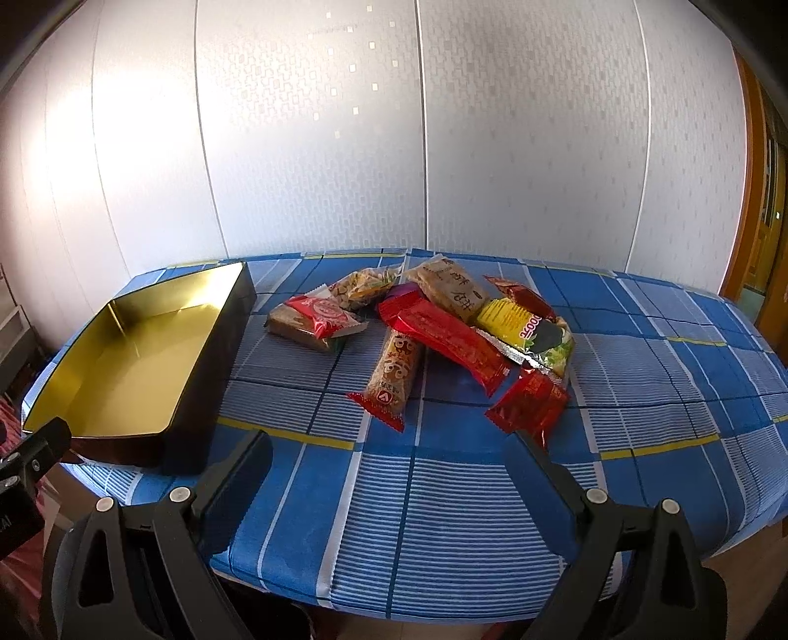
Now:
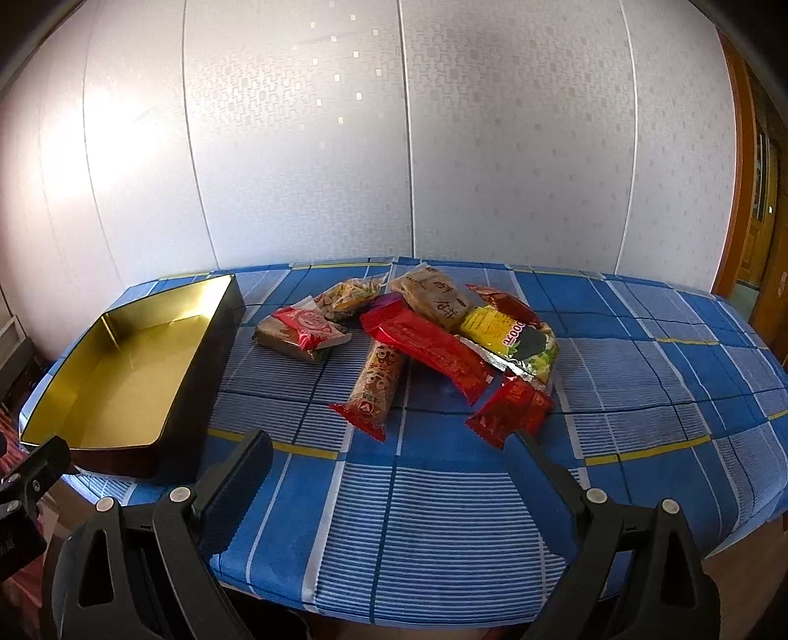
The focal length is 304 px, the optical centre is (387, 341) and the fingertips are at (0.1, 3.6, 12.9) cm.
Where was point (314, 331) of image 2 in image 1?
[330, 319]
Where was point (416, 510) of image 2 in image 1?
[435, 502]
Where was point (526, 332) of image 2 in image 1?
[542, 325]
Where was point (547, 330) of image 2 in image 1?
[563, 324]
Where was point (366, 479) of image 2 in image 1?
[384, 470]
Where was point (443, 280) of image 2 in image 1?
[458, 272]
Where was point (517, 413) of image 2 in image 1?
[535, 406]
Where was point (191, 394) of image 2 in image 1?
[201, 383]
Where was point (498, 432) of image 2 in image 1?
[516, 424]
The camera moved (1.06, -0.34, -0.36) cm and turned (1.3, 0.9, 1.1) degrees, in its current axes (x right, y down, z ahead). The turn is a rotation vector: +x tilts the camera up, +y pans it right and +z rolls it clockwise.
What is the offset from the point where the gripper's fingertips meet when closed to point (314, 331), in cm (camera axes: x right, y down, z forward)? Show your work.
Match in image 1: (330, 319)
Lens distortion: small
Corrected for the turn = (330, 319) rotated by (-1.3, -0.9, -1.1) degrees = (325, 327)
Shift in x = 325 − 314 = 11 px
Pixels from centre = 325 − 387 = -62 px
Depth = (focal length × move right − pixels from centre × move ahead) / shift = (304 × 1.06 − (-62) × (-0.36)) / 11 = (322.24 − 22.32) / 11 = 299.92 / 11 = 27.3 cm
Right of the camera ≈ -6.7 cm
Down from the camera ≈ -1.0 cm
From the fingertips = (right, down, depth) − fingertips = (-6.7, -1.0, 27.3) − (0.1, 3.6, 12.9) = (-6.8, -4.6, 14.4) cm
Is that point where the fingertips would close? no
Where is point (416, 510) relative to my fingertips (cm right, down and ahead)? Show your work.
Match in image 1: (435, 502)
Lens distortion: too large to triangulate
Depth by eye ≈ 16.7 cm
Right of the camera ≈ 1.8 cm
Down from the camera ≈ 10.4 cm
From the fingertips = (right, down, depth) − fingertips = (1.8, 10.4, 16.7) − (0.1, 3.6, 12.9) = (1.7, 6.8, 3.8) cm
Is that point where the fingertips would close? no
